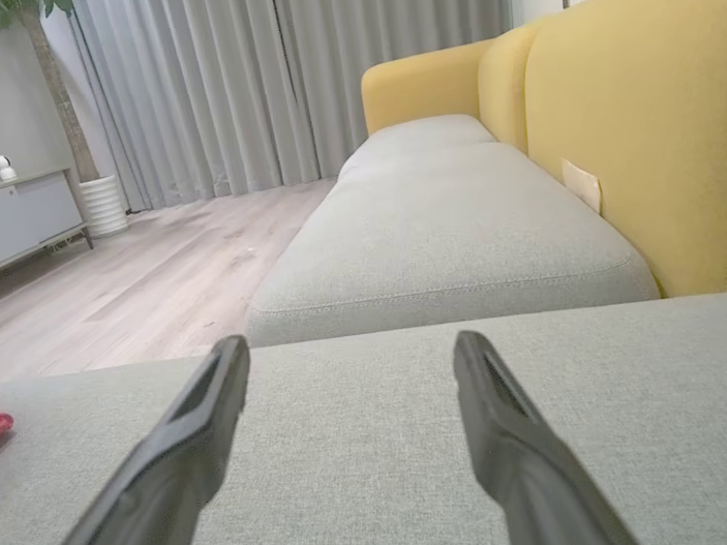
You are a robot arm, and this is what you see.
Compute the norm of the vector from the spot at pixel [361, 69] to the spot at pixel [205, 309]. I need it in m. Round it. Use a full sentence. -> Measured in 3D, the distance from the spot at pixel [361, 69] to the spot at pixel [205, 309] is 2.5 meters.
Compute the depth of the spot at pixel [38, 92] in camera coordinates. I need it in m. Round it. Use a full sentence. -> In this image, the depth of the spot at pixel [38, 92] is roughly 3.3 meters.
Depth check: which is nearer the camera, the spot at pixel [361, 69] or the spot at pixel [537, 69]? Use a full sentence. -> In the depth comparison of the spot at pixel [361, 69] and the spot at pixel [537, 69], the closer one is the spot at pixel [537, 69].
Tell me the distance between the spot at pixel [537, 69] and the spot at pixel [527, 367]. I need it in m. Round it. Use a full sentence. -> The 3D distance between the spot at pixel [537, 69] and the spot at pixel [527, 367] comes to 1.2 meters.
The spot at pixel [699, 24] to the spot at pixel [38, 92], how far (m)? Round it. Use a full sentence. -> The actual distance between the spot at pixel [699, 24] and the spot at pixel [38, 92] is close to 3.8 meters.
